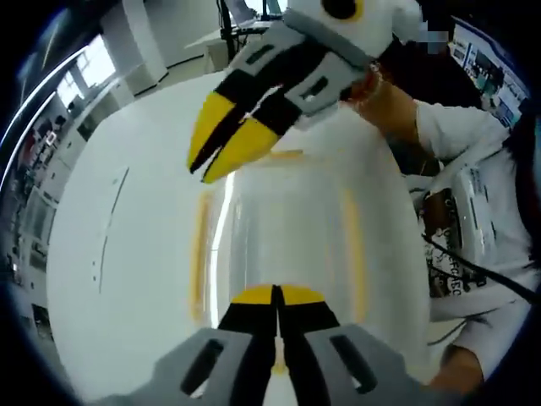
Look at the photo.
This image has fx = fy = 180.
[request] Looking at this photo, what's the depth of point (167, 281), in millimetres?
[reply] 201 mm
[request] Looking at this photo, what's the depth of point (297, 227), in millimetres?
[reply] 226 mm
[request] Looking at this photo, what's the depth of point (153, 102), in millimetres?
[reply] 472 mm
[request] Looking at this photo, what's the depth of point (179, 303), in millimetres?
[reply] 187 mm
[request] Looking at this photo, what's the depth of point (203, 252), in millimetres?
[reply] 219 mm
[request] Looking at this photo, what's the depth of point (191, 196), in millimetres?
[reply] 261 mm
